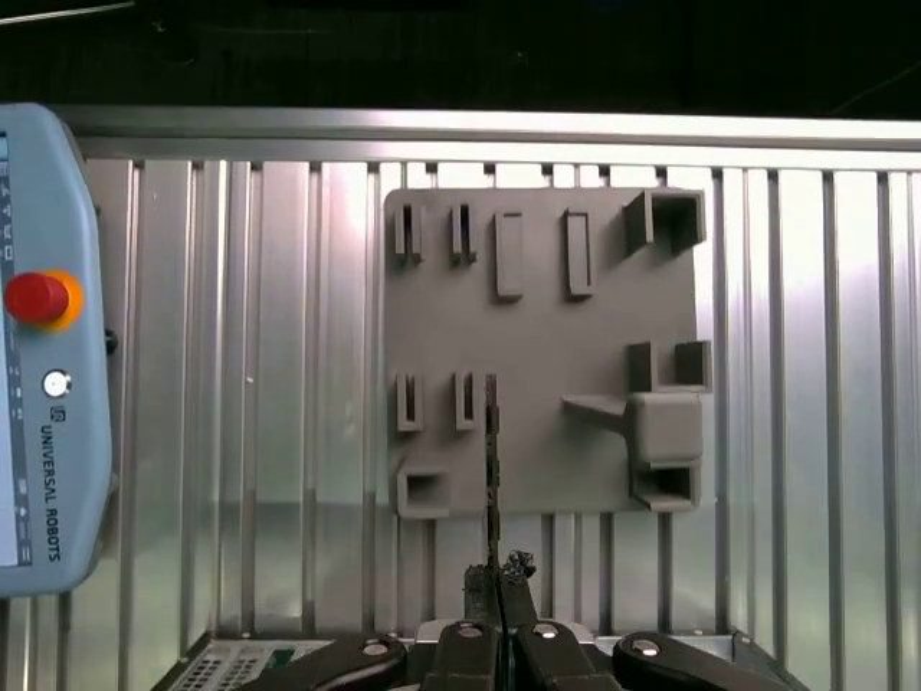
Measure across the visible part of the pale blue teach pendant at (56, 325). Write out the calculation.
Real size ≈ 28.6 cm
Edges: (56, 115), (56, 593)
Apparent size = 593 - 115 = 478 px
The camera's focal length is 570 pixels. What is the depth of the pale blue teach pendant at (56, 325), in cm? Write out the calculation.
Depth = focal length · real size / apparent size = 570 · 28.6 / 478 = 34.1 cm
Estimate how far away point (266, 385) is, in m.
0.378
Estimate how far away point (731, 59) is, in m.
1.200
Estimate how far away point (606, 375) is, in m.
0.377
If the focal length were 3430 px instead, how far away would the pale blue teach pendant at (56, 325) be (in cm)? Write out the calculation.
Depth = focal length · real size / apparent size = 3430 · 28.6 / 478 = 205.2 cm
